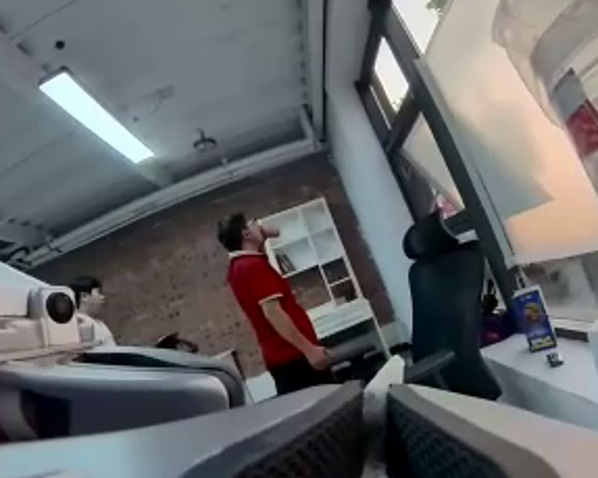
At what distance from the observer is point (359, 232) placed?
329.4cm

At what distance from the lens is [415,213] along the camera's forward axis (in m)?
2.424

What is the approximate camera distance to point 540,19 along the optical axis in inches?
9.94

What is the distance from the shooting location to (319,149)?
3.409m

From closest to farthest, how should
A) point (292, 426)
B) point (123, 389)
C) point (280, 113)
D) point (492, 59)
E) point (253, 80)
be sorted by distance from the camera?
point (292, 426) < point (123, 389) < point (492, 59) < point (253, 80) < point (280, 113)

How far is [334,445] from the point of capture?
0.084 meters

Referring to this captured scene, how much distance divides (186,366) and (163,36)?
7.643 ft

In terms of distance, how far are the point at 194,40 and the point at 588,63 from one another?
2.325m

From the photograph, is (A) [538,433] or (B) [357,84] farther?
(B) [357,84]

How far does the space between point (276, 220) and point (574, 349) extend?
2825 mm

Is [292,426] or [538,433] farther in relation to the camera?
[292,426]

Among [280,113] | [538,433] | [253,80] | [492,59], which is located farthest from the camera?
[280,113]

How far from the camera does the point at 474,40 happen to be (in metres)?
1.061

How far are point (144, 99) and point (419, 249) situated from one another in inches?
91.45

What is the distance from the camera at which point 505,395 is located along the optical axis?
1217 millimetres

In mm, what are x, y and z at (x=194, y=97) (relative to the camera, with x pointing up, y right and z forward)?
(1161, -901, 2542)

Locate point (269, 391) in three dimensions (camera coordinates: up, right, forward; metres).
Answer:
(-1.538, -0.340, 3.104)

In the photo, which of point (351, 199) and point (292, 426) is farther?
point (351, 199)

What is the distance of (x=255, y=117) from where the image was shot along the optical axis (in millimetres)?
3122

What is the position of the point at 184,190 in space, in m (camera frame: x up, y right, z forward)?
(0.499, -1.227, 3.381)

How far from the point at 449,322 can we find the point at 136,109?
2677 millimetres

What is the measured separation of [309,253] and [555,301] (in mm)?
2338

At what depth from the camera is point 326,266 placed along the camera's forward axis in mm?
3241
